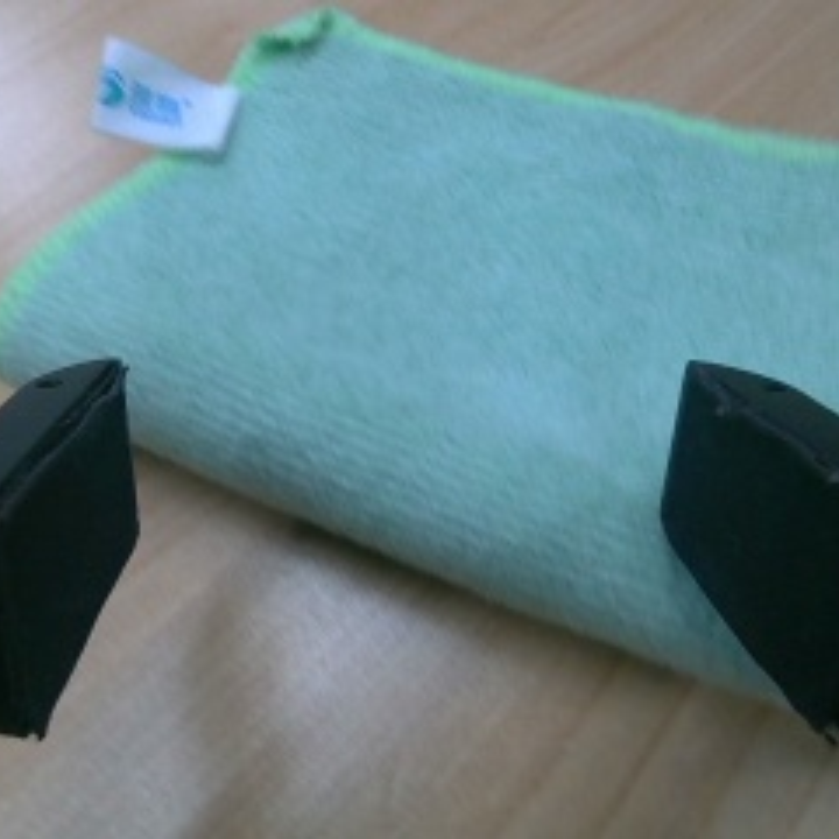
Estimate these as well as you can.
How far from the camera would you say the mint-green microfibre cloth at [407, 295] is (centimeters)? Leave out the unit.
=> 14.7
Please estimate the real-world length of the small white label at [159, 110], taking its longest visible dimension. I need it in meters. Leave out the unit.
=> 0.030
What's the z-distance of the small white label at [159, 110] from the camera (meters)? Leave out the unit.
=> 0.170
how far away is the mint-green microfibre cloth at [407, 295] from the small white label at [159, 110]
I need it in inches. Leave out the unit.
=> 2.9
